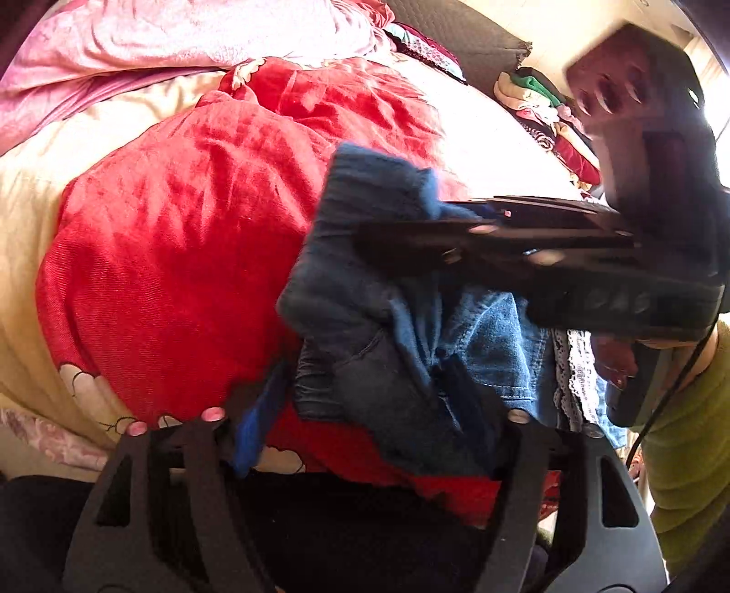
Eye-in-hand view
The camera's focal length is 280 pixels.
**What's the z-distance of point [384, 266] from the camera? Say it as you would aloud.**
ten centimetres

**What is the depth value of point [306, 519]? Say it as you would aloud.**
eight centimetres

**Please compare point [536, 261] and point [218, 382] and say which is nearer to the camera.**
point [536, 261]

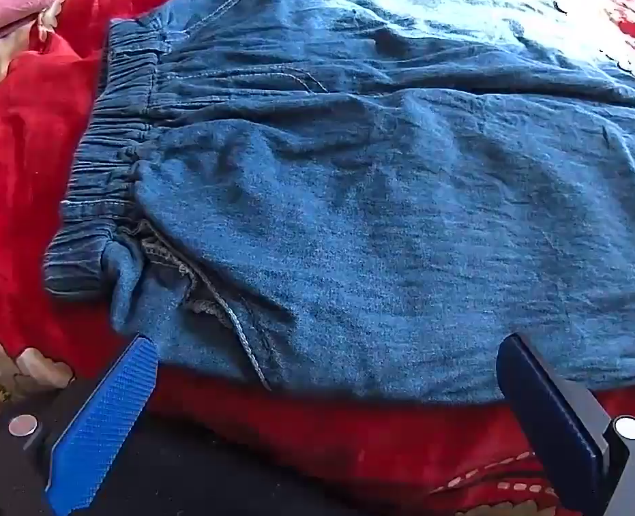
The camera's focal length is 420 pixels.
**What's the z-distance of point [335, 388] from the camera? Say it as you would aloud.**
fifteen centimetres

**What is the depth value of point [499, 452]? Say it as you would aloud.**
seventeen centimetres

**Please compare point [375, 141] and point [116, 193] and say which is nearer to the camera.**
point [116, 193]

